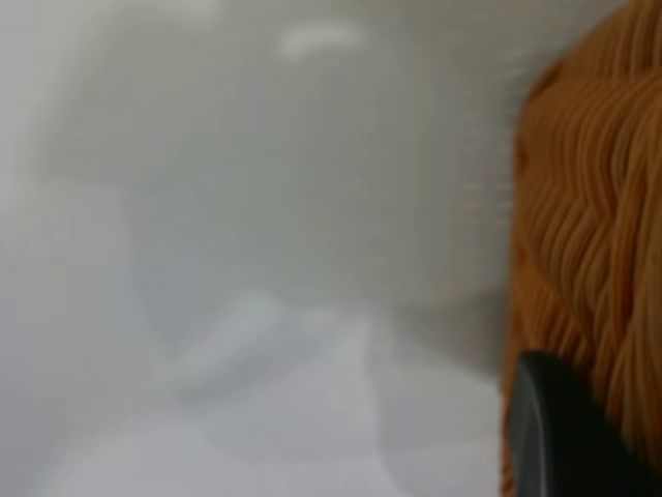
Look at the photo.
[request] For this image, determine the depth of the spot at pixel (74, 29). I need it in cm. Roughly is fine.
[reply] 16cm
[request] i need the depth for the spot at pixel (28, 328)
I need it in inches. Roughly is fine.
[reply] 7in
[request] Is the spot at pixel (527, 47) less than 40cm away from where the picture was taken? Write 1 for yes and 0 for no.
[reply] 1
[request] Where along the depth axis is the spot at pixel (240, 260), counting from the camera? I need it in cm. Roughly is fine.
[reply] 19cm
